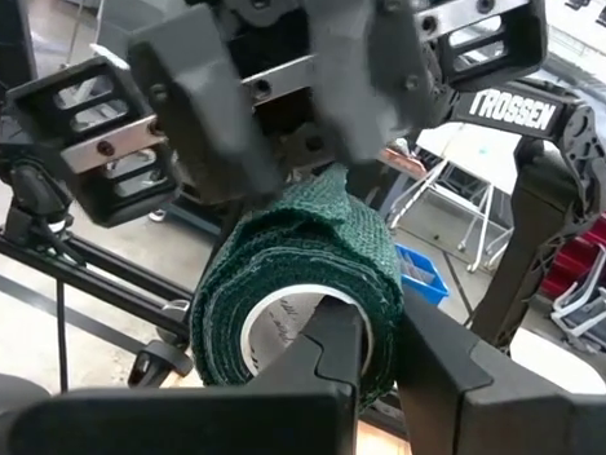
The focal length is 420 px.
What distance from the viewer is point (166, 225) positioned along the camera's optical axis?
247.7 cm

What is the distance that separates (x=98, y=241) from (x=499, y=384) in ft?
7.391

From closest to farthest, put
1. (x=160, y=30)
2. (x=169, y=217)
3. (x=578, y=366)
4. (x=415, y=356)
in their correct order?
(x=415, y=356), (x=160, y=30), (x=578, y=366), (x=169, y=217)

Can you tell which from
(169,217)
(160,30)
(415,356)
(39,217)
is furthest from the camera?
(169,217)

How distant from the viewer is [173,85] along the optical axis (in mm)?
123

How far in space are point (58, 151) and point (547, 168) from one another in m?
0.404

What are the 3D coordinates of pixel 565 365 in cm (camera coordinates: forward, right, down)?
(165.3, 110.5, 58.0)

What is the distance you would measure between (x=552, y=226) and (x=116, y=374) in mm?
1531

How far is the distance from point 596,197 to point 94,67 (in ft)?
1.386

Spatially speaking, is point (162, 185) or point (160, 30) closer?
point (160, 30)

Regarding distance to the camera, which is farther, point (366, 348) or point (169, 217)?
point (169, 217)

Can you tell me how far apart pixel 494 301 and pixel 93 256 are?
52.3 cm

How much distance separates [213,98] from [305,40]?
1.60 inches

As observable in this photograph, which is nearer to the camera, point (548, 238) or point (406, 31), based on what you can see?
point (406, 31)

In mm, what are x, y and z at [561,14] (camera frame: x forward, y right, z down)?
(3858, 2534, -2088)

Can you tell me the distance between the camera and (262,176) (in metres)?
0.132

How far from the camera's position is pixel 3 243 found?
536 millimetres

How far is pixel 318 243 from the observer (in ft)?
0.289

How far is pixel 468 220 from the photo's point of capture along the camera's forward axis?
15.339ft

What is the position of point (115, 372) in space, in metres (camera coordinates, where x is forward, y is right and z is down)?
(1.522, -0.659, 0.515)

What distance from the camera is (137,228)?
2320 millimetres

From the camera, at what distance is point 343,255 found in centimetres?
8.5

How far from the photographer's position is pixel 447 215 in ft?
15.440
